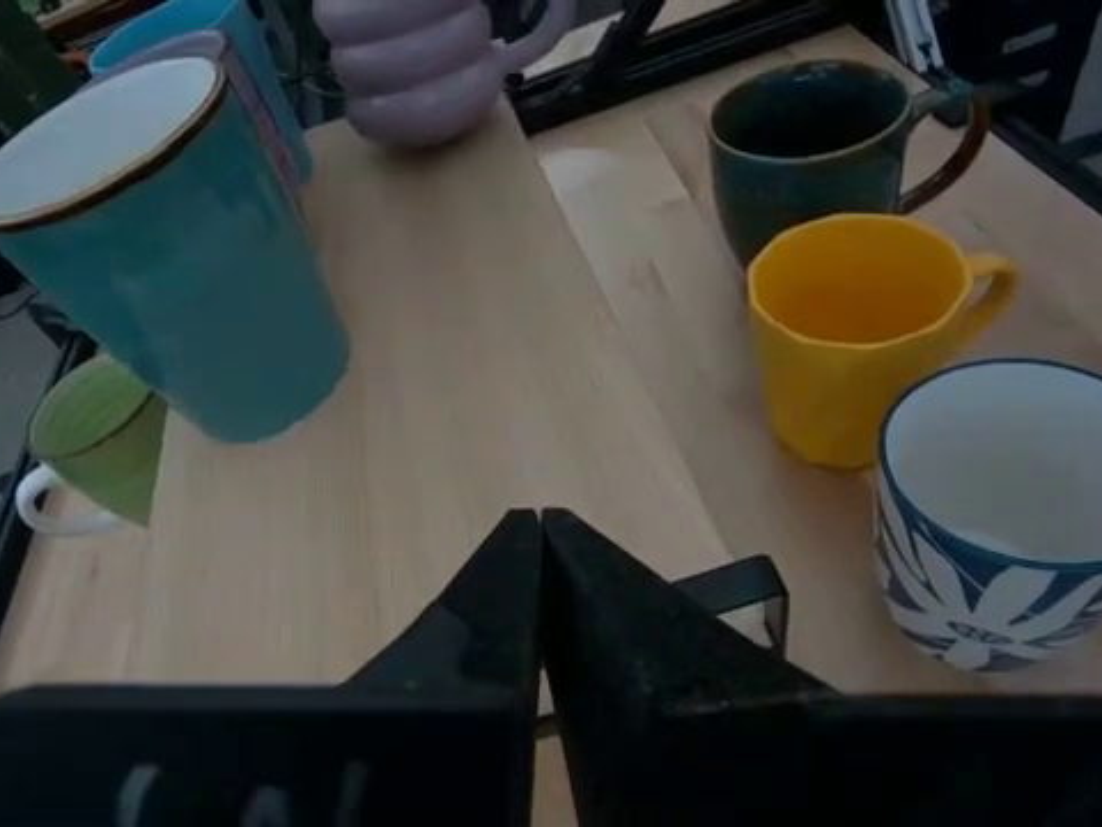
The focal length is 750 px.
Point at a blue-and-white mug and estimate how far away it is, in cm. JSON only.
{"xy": [1041, 469], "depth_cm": 25.6}
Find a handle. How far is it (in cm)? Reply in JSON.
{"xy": [42, 478], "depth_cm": 42.6}
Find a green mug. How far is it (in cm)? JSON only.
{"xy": [97, 423], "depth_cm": 42.8}
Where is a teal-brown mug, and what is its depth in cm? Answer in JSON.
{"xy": [811, 127], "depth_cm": 42.6}
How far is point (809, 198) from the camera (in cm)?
37.9
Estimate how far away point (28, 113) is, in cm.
50.6
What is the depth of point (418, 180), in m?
0.387
